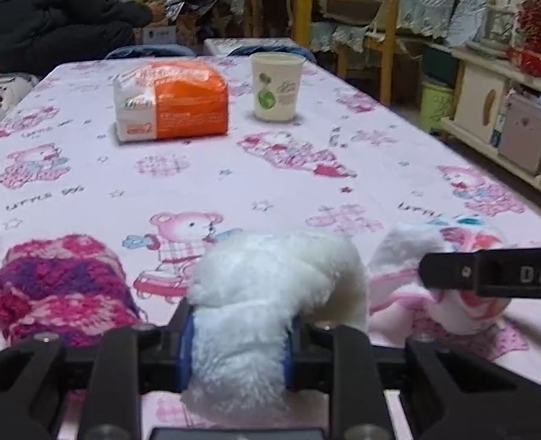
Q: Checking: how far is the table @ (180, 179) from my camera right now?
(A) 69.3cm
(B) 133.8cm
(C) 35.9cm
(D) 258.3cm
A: (C) 35.9cm
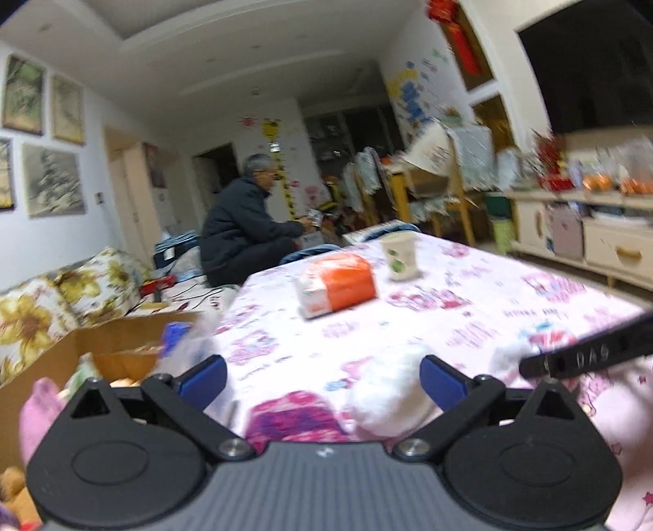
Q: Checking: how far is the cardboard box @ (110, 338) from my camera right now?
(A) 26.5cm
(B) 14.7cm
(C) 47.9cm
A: (A) 26.5cm
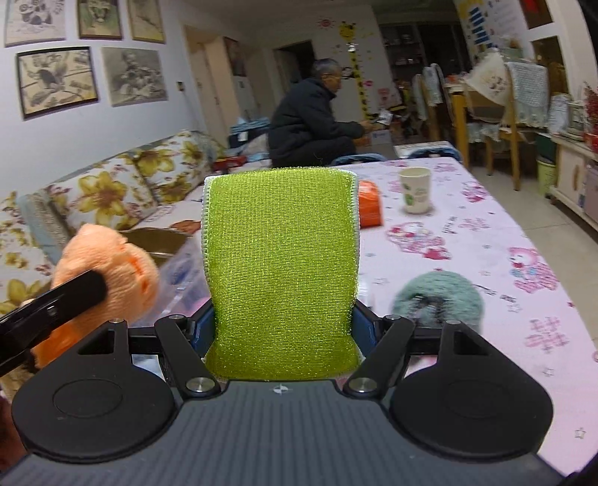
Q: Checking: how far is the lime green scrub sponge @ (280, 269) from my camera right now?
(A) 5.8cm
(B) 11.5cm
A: (B) 11.5cm
